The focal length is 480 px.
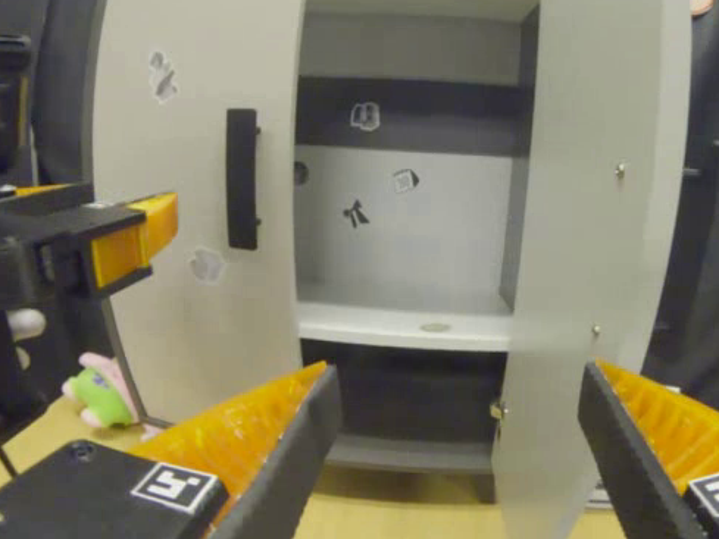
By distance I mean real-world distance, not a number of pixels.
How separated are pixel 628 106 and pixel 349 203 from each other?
63.1 cm

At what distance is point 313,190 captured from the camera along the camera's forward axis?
80.2 cm

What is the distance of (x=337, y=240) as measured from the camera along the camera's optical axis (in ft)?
2.732

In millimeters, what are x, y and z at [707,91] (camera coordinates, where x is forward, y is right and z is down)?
(763, 763, -427)

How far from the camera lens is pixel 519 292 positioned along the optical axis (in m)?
0.477

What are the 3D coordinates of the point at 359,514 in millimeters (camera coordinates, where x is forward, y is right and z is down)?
(695, -24, 466)

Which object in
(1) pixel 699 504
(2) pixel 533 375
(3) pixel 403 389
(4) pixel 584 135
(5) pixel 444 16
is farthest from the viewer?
(3) pixel 403 389

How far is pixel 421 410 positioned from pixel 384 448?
10.4 centimetres

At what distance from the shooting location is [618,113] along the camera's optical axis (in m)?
0.206

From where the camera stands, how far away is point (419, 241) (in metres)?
0.807

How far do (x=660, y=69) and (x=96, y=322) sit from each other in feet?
4.149

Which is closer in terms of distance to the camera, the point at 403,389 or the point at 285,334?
the point at 285,334

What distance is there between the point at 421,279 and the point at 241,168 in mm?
488

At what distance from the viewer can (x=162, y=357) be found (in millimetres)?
572

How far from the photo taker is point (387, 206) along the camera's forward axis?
0.792 metres

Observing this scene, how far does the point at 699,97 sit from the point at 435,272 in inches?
29.03

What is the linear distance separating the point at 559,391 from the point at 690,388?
108.1 centimetres

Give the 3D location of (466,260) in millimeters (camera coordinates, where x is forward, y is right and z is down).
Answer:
(805, 185, -16)

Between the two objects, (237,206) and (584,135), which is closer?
(584,135)

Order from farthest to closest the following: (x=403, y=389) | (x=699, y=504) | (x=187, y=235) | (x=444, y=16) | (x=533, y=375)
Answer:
(x=403, y=389), (x=444, y=16), (x=187, y=235), (x=533, y=375), (x=699, y=504)

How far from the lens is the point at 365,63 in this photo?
694mm

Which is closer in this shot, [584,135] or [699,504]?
[699,504]

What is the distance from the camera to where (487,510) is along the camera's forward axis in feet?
2.252
